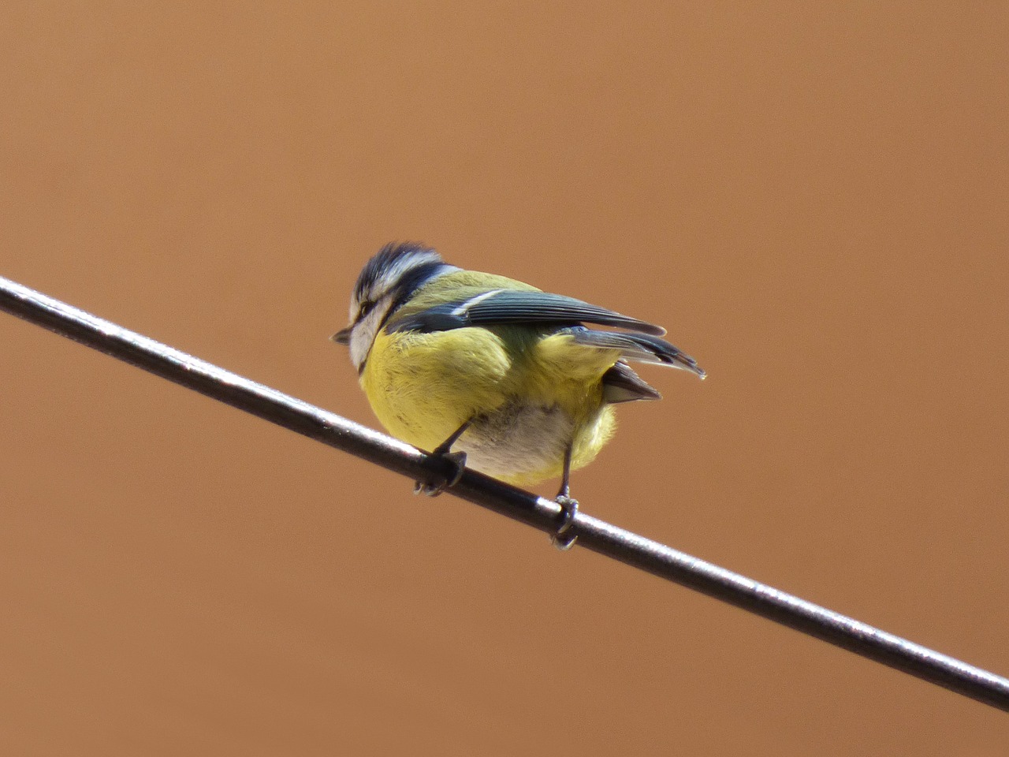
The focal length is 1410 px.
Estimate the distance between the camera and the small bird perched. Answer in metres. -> 0.29 meters
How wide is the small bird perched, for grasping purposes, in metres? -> 0.05 meters
